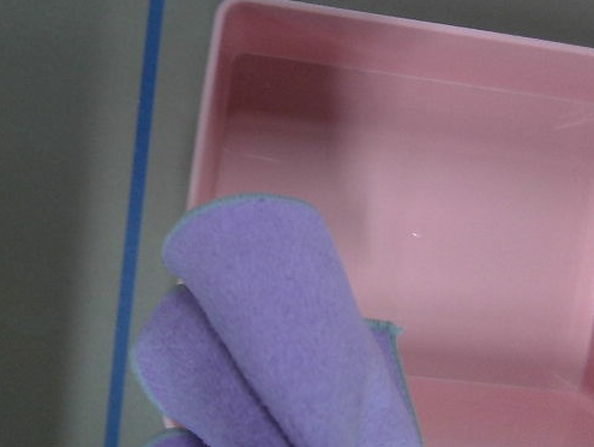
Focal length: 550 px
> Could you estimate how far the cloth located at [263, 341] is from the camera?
5.2 inches or so.
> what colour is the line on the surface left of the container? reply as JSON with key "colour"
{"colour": "blue"}
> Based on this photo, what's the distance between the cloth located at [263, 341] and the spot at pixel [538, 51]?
I'd say 10.1 inches.
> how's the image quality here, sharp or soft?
It's a bit soft and grainy, with fairly dim lighting.
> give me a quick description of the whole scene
A folded purple cloth with teal edging is in the foreground, partly covering the view of a pink bin. The bin looks otherwise empty and sits on a dark grey surface with a blue stripe running along the left side.
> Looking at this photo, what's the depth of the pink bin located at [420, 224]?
Approximately 16.1 inches.
